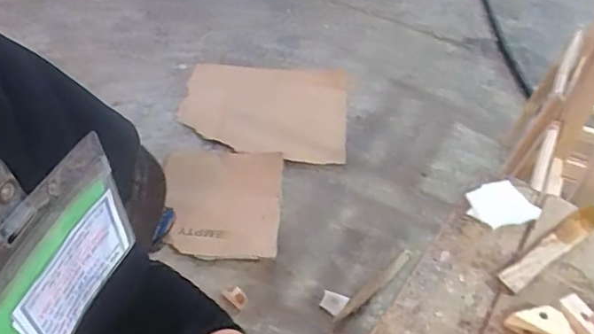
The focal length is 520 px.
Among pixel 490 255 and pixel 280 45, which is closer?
pixel 490 255

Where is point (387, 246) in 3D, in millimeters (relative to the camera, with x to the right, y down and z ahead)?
(302, 265, 1723)

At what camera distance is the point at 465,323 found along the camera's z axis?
64.2cm

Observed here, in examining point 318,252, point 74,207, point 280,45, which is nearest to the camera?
point 74,207

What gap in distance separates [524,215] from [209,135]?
1463mm

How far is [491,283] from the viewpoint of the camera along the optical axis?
0.685 metres

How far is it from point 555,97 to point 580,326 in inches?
52.08

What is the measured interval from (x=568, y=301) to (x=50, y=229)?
60.6 cm

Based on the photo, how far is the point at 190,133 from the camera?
81.37 inches

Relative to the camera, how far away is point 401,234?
175.0 cm

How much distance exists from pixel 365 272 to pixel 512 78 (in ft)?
4.693

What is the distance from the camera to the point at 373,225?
178.5 cm

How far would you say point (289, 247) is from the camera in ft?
5.635

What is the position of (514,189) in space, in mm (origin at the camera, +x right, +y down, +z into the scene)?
(333, 34, 788)

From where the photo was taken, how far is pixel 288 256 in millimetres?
1669

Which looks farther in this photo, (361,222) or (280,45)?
(280,45)

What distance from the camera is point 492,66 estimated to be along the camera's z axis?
103.50 inches

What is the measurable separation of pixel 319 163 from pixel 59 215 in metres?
1.743

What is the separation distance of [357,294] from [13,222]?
1.480 meters

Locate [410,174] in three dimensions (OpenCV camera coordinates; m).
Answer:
(0.434, 0.030, 1.971)

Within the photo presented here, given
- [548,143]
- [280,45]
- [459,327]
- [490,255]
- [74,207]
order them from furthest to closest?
[280,45] → [548,143] → [490,255] → [459,327] → [74,207]

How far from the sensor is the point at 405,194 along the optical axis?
6.201 feet

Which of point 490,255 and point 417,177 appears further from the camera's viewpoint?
point 417,177
